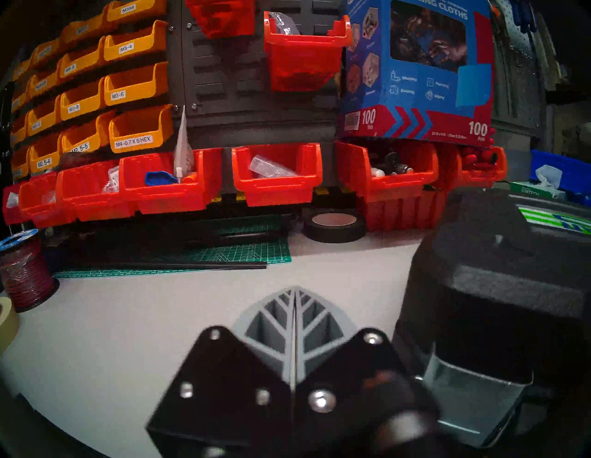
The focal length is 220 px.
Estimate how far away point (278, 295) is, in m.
0.109
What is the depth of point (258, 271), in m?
0.292
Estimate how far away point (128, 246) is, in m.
0.377
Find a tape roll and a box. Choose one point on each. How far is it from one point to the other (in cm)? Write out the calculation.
Tape roll: pixel (327, 226), depth ≈ 37.6 cm
Box: pixel (419, 64), depth ≈ 22.4 cm
Gap across the image ≈ 20.6 cm
Depth gap = 37.6 - 22.4 = 15.2 cm
Distance = √(gap across the image² + depth gap²) = √(20.6² + 15.2²) = 25.6 cm
